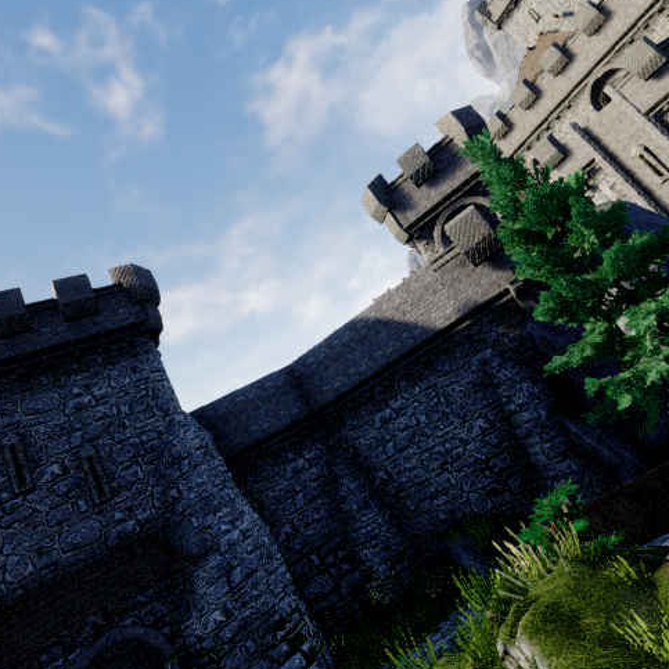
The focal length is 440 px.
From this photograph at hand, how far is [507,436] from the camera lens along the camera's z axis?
58.9 ft

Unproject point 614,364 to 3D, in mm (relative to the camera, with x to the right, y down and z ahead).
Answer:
(9050, 903, 15621)

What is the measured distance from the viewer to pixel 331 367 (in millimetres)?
20746

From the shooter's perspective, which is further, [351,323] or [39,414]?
[351,323]

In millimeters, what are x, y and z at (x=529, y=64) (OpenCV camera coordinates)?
(19544, -27472, 44926)

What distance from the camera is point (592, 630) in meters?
5.44

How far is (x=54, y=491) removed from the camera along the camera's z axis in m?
14.9

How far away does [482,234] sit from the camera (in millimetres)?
16986

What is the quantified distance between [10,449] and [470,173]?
22.5 meters

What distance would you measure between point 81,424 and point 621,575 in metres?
16.4

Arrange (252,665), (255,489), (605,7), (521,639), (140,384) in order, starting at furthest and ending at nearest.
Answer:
(605,7), (255,489), (140,384), (252,665), (521,639)

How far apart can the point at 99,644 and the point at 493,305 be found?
17447 millimetres

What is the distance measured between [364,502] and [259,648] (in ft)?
22.3

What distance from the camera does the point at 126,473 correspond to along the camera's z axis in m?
16.1

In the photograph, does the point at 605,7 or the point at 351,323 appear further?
the point at 605,7

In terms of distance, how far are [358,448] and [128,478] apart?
9812mm

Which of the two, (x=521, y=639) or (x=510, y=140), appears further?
(x=510, y=140)

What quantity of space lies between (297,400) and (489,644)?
1563 centimetres

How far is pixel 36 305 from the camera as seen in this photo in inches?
664

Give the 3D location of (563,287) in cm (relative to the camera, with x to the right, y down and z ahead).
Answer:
(541, -119, 1116)

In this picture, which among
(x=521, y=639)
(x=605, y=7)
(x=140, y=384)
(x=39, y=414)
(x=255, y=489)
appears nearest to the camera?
(x=521, y=639)

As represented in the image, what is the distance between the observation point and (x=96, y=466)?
15675 mm

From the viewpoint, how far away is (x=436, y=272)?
18.4 metres
